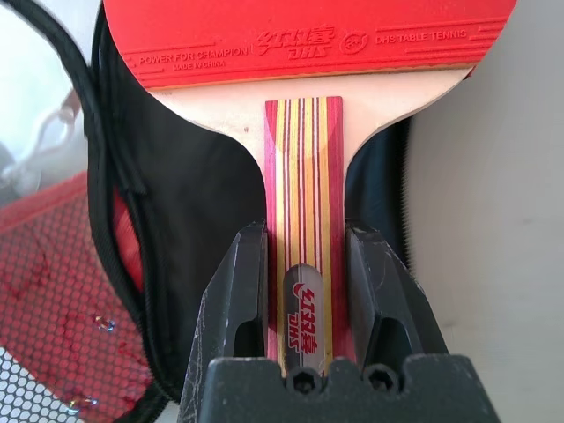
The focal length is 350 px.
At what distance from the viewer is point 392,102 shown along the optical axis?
0.359 ft

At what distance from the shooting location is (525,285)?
135 millimetres

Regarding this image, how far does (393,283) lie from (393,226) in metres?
0.066

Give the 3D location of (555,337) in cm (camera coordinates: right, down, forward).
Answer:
(10.5, 4.7, 12.9)

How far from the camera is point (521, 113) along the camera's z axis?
0.146 metres

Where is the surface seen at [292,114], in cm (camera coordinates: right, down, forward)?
(0.5, -3.1, 11.0)

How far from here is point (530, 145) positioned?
14.3 centimetres

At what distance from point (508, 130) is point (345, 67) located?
86mm

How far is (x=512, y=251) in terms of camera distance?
0.138 m

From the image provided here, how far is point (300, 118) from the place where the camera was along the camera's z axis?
0.358 feet

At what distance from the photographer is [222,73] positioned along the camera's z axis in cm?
11.4

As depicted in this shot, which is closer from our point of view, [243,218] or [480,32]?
[480,32]

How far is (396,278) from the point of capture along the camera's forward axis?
87 millimetres

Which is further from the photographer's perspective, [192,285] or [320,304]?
[192,285]

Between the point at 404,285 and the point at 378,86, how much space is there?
0.063 metres

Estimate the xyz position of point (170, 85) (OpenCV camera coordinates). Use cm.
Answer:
(-3.6, -4.2, 11.6)

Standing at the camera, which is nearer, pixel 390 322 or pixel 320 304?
pixel 390 322

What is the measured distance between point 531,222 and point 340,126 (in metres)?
0.093

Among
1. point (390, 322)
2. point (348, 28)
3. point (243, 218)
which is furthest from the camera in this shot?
point (243, 218)

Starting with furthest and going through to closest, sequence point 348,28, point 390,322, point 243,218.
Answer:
point 243,218 → point 348,28 → point 390,322

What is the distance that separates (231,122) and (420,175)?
8.9 cm

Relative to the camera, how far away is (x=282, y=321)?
108 millimetres

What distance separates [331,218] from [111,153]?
0.137 m
